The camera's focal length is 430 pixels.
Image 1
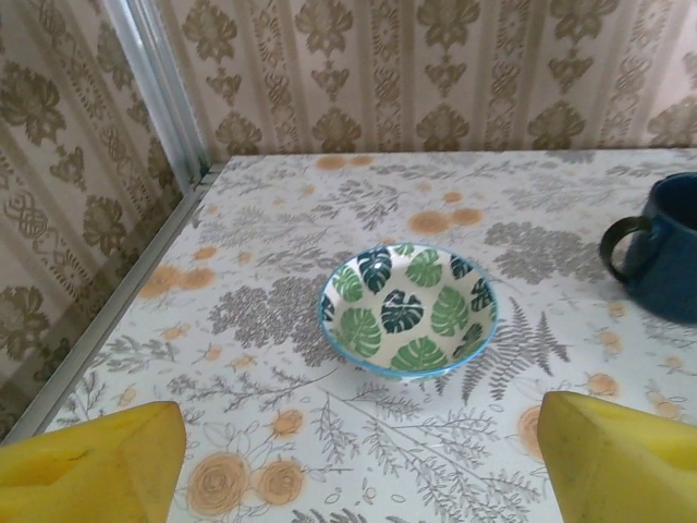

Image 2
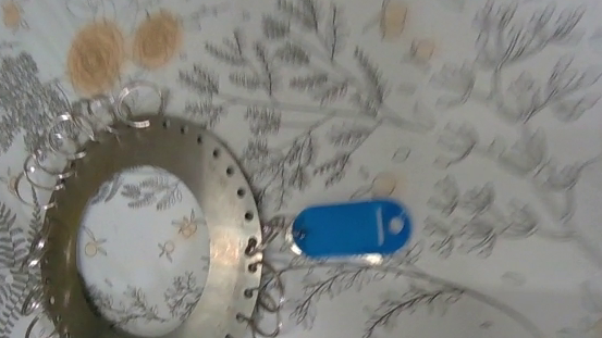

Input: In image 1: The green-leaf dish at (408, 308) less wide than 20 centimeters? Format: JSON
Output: {"answer": true}
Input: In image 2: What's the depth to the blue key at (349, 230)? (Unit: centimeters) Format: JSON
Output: {"answer_cm": 17.5}
